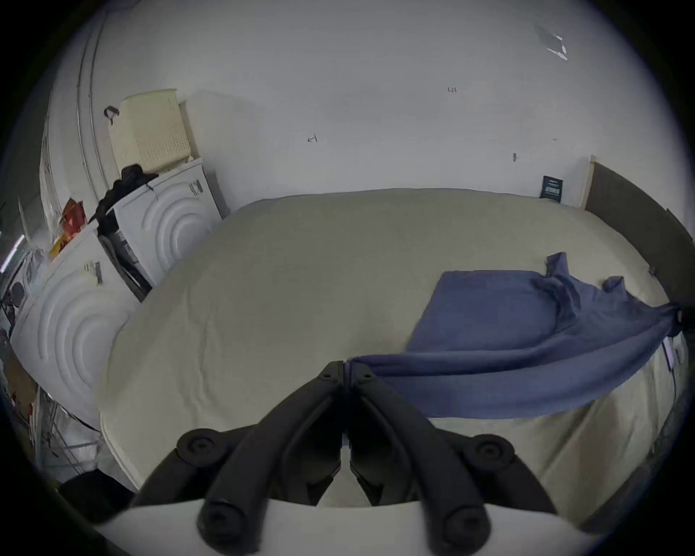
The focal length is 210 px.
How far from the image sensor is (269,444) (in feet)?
0.151

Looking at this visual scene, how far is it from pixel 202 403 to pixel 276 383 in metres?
0.139

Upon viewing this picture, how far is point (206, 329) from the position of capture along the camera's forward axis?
0.349 meters

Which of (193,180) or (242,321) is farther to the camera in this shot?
(193,180)

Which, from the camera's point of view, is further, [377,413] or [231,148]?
[231,148]

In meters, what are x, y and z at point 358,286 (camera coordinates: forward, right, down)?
(0.385, 0.020, 0.014)

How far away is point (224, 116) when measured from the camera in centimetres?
70.9

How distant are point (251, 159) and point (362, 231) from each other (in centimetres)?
79.7

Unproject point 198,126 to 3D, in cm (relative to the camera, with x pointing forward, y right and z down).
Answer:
(73.0, -83.8, -85.3)

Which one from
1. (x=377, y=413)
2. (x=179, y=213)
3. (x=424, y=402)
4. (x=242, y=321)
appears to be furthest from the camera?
(x=179, y=213)

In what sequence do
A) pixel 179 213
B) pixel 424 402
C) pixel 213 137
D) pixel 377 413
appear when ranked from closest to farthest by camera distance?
pixel 377 413 → pixel 424 402 → pixel 179 213 → pixel 213 137

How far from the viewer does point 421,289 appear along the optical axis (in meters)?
0.355

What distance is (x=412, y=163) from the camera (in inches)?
31.68

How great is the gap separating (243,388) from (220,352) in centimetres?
9.4

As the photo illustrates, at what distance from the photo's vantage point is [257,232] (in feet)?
2.139

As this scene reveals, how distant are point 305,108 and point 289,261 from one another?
0.747 metres

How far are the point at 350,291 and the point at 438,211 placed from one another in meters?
0.444

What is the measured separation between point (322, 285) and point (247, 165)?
0.926 meters

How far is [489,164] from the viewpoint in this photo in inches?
28.35

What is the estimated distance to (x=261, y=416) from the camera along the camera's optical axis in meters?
0.221

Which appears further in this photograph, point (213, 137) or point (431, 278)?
point (213, 137)

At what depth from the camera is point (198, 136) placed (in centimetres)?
77.1

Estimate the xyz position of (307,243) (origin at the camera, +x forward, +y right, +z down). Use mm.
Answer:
(541, -111, -97)
